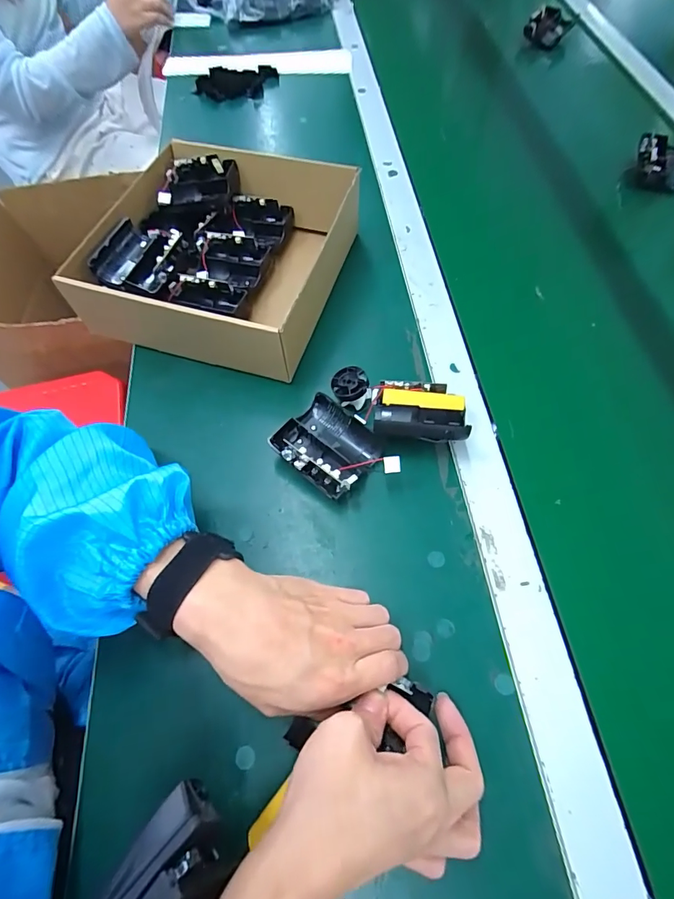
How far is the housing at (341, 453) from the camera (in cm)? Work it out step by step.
Opposite edges: (317, 393), (399, 472)
Actual size ≈ 9.7 cm
Size in pixels = √((399 − 317)² + (472 − 393)²) = 114 px
Focal length ≈ 430 px
Distance = focal length × actual size ÷ size in pixels = 430 × 9.7 ÷ 114 = 36.6 cm
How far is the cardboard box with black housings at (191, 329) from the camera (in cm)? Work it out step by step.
Opposite edges: (84, 237), (329, 297)
Actual size ≈ 26.9 cm
Size in pixels = √((329 − 84)² + (297 − 237)²) = 252 px
Distance = focal length × actual size ÷ size in pixels = 430 × 26.9 ÷ 252 = 45.9 cm
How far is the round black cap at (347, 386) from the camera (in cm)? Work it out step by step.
Opposite edges: (330, 384), (369, 384)
Actual size ≈ 3.6 cm
Size in pixels = 369 − 330 = 39 px
Distance = focal length × actual size ÷ size in pixels = 430 × 3.6 ÷ 39 = 39.7 cm
